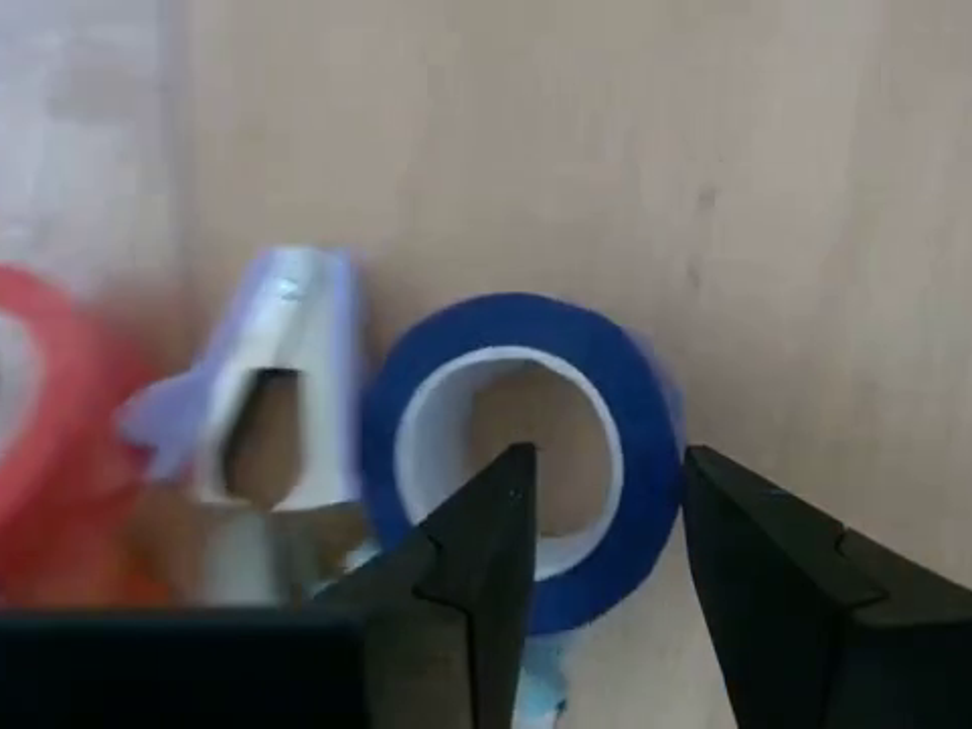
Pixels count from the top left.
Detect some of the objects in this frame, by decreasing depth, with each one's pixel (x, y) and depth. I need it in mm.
white and purple clip: [298, 310], 127 mm
blue tape roll: [418, 408], 118 mm

